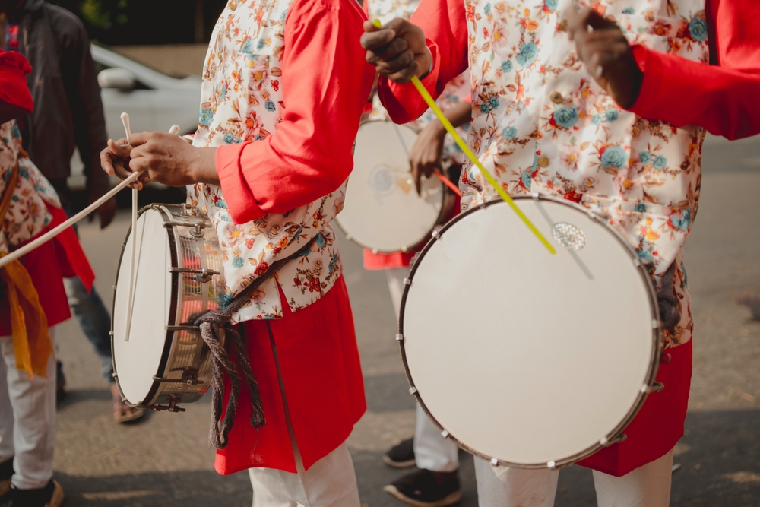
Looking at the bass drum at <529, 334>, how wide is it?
Around 0.39m across.
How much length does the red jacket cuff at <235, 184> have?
Roughly 0.12m.
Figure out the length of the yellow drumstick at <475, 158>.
That's around 0.42m.
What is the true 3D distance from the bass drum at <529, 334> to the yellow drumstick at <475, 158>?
Close to 0.26m.
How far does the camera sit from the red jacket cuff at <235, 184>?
1.60m from the camera.
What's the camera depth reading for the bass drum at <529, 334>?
Depth: 1.49m.
